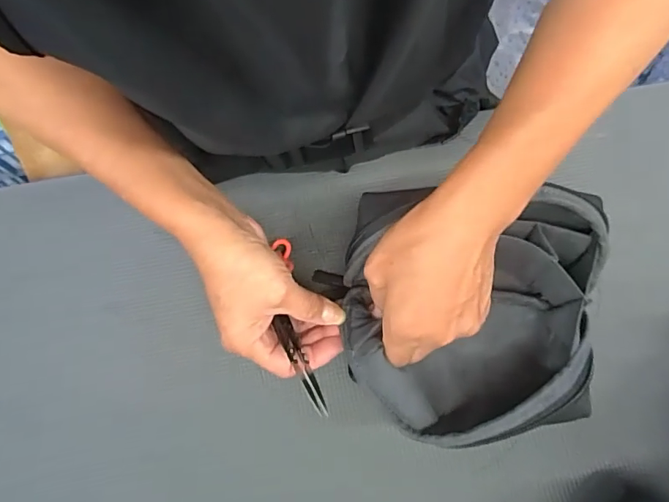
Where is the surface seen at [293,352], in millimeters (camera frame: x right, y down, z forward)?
(-26, 64, 305)

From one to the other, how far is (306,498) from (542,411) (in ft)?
1.084

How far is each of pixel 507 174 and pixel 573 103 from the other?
0.142ft

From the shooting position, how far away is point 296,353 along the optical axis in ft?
1.002

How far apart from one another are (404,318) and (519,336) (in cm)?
12.0

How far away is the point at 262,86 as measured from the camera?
9.70 inches

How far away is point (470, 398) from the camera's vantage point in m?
0.315

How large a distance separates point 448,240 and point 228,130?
0.134m

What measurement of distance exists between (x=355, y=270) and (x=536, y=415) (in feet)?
0.455

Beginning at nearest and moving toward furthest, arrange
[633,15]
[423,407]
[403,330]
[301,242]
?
[633,15] → [403,330] → [423,407] → [301,242]

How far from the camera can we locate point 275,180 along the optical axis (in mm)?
391

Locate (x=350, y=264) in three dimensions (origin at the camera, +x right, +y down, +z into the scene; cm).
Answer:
(1.1, 0.9, 32.6)

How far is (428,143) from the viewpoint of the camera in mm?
404

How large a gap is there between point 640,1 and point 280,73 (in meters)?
0.164

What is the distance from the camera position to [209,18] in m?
0.198

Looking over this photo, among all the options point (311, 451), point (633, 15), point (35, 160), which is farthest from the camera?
point (35, 160)

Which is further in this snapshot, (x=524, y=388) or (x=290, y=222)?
(x=290, y=222)

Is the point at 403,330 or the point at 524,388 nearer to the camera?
the point at 403,330

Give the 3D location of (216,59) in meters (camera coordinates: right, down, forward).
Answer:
(-0.055, -0.088, 0.221)

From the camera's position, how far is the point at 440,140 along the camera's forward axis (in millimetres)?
399

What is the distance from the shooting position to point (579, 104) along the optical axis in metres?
0.226

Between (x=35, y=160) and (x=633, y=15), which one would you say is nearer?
(x=633, y=15)

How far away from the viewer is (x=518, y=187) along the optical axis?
0.250m
